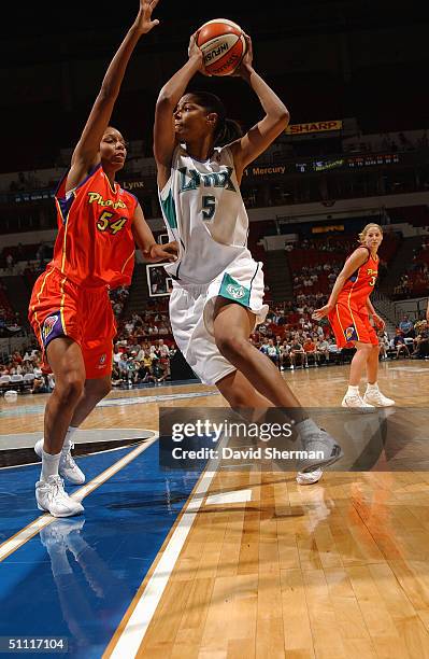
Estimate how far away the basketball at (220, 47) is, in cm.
356.1
